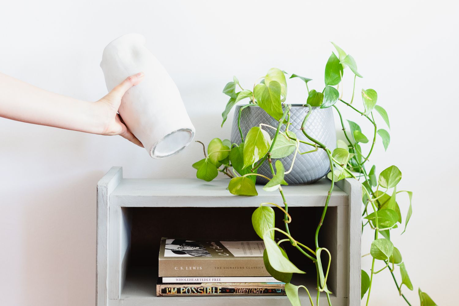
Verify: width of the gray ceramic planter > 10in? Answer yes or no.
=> no
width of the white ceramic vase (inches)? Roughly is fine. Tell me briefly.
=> The white ceramic vase is roughly 4in across.
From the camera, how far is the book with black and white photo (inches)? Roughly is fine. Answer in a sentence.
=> The estimated depth of the book with black and white photo from the camera is 36in.
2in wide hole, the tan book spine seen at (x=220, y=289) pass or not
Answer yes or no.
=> yes
